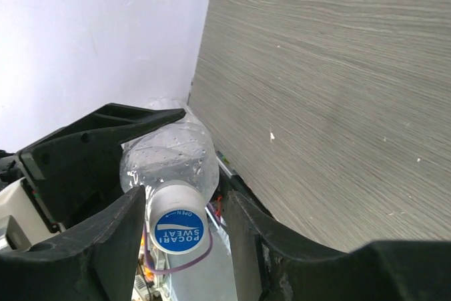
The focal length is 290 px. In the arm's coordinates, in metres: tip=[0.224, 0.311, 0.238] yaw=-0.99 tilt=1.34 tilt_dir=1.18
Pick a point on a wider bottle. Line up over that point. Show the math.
Wider bottle: at (168, 163)
Where the gripper would land: (435, 187)
Error right in the picture ≈ -0.039 m
Error up in the picture ≈ 0.017 m
Picture right, in the arm's axes = (cos(yaw), sin(yaw)) = (cos(-0.99), sin(-0.99)) = (0.549, -0.836)
Picture up, in the arm's axes = (-sin(yaw), cos(yaw)) = (0.836, 0.549)
Move = error right × picture right + error up × picture up = -0.039 × (0.549, -0.836) + 0.017 × (0.836, 0.549) = (-0.007, 0.042) m
New position = tip + move = (0.224, 0.311) + (-0.007, 0.042) = (0.217, 0.353) m
Length of the move = √((-0.007)² + 0.042²) = 0.043 m
Lined up to begin with (within 0.02 m)? 0.043 ≥ 0.02, so no
